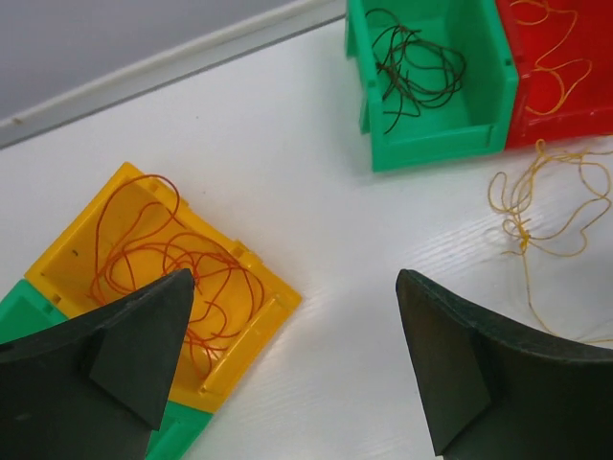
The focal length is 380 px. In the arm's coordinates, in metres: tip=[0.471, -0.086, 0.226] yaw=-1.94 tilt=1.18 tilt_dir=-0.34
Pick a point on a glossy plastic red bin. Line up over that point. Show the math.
Glossy plastic red bin: pixel (586, 114)
Going straight down, the gripper lands at: (321, 315)
Error right in the image ≈ 0.237 m
Error up in the image ≈ 0.164 m
Image right, in the arm's axes = (cos(yaw), sin(yaw)) = (cos(-1.94), sin(-1.94)) = (-0.361, -0.933)
Image up, in the arm's axes = (-sin(yaw), cos(yaw)) = (0.933, -0.361)
Move = error right × image right + error up × image up = 0.237 × (-0.361, -0.933) + 0.164 × (0.933, -0.361) = (0.067, -0.280) m
Target = tip + move = (0.471, -0.086) + (0.067, -0.280) = (0.538, -0.366) m
Distance to move = √(0.067² + (-0.280)²) = 0.288 m
Already lined up (within 0.02 m)? 0.288 ≥ 0.02, so no
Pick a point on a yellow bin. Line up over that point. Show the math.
Yellow bin: pixel (62, 273)
Going straight down, the gripper lands at: (321, 315)
Error right in the image ≈ -0.204 m
Error up in the image ≈ 0.031 m
Image right, in the arm's axes = (cos(yaw), sin(yaw)) = (cos(-1.94), sin(-1.94)) = (-0.361, -0.933)
Image up, in the arm's axes = (-sin(yaw), cos(yaw)) = (0.933, -0.361)
Move = error right × image right + error up × image up = -0.204 × (-0.361, -0.933) + 0.031 × (0.933, -0.361) = (0.103, 0.179) m
Target = tip + move = (0.471, -0.086) + (0.103, 0.179) = (0.574, 0.093) m
Distance to move = √(0.103² + 0.179²) = 0.207 m
Already lined up (within 0.02 m)? 0.207 ≥ 0.02, so no
